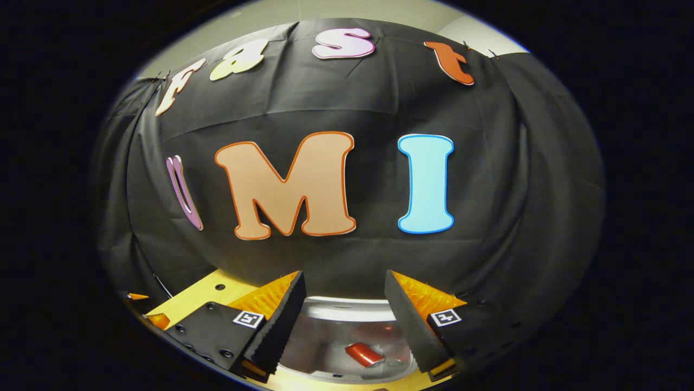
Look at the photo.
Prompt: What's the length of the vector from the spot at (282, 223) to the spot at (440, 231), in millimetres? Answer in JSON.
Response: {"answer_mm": 439}

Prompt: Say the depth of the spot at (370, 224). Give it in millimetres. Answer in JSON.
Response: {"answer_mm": 452}

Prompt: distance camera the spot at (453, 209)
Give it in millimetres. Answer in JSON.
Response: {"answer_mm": 424}

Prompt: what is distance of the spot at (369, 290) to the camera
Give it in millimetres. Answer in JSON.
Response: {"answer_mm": 486}

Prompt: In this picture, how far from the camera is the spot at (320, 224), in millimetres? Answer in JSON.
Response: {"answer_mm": 451}

